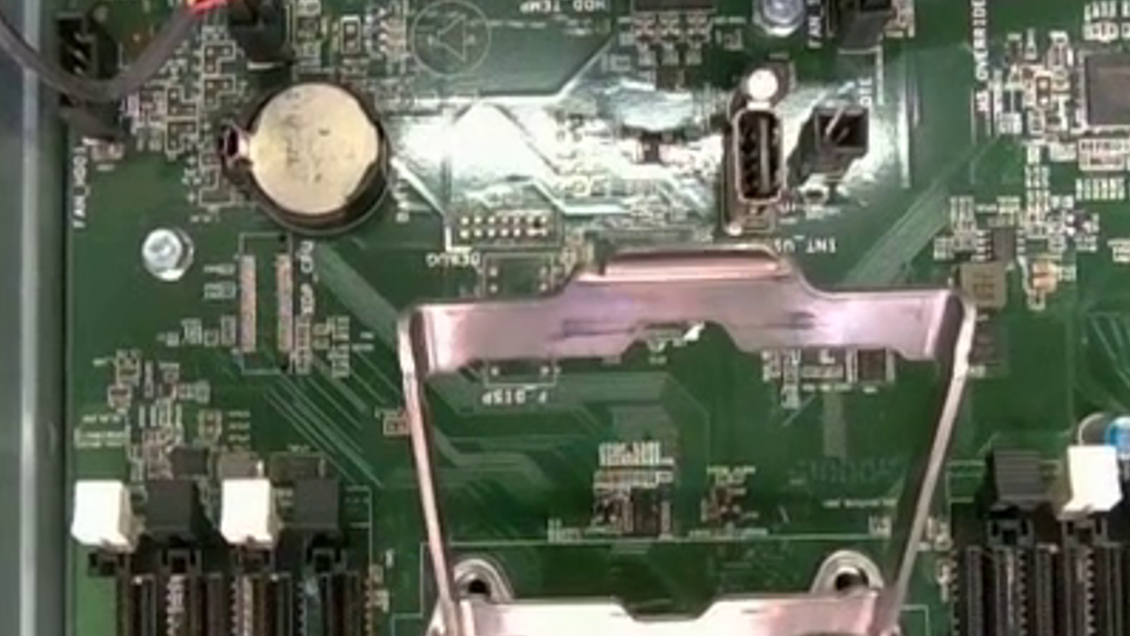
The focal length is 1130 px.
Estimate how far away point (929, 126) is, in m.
0.170
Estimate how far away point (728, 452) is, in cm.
16.9
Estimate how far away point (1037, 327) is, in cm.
16.8
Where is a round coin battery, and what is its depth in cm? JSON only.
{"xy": [308, 154], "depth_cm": 16.7}
